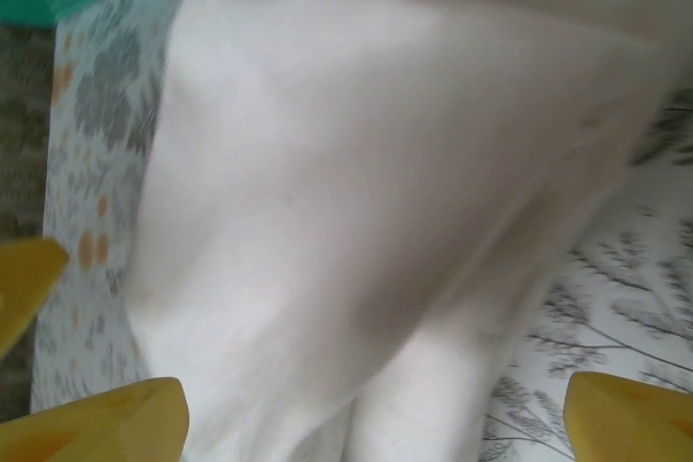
Fingertips: closer than 0.29 meters to the cloth located at [80, 205]? True or false? Answer: false
